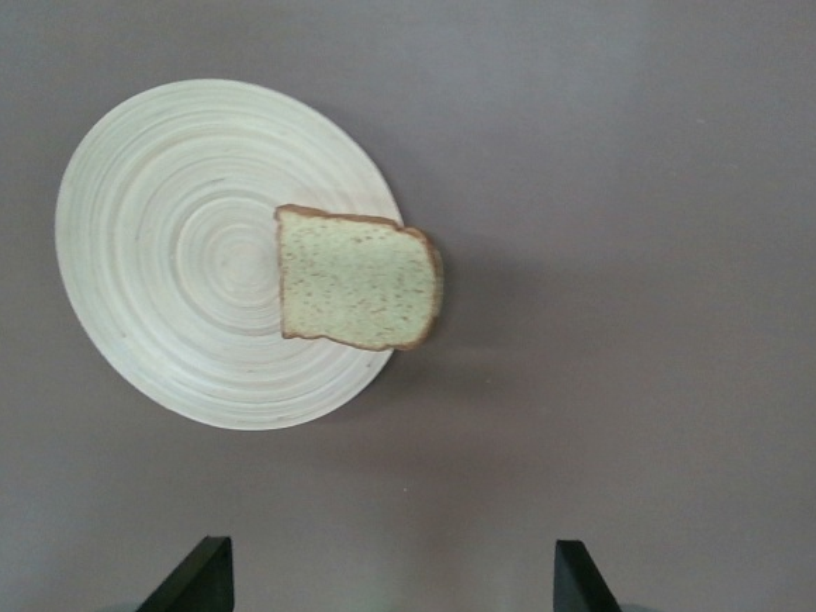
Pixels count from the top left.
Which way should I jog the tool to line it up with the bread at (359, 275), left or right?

left

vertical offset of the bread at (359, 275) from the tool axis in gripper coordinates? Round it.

up by 9cm

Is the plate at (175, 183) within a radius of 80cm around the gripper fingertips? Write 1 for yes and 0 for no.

1

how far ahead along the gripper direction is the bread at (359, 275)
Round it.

29cm

